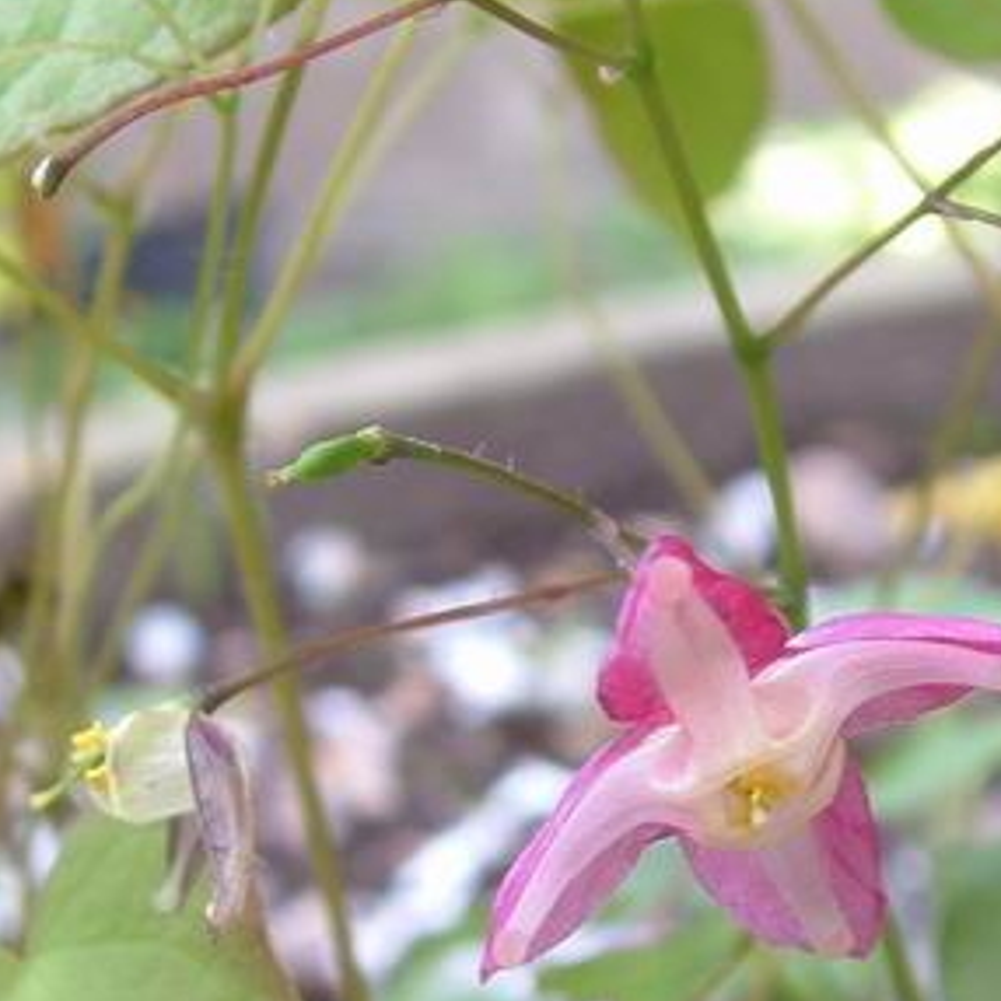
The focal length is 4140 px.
The estimated width of the pink flower located at 747,761 is 3.3 cm.
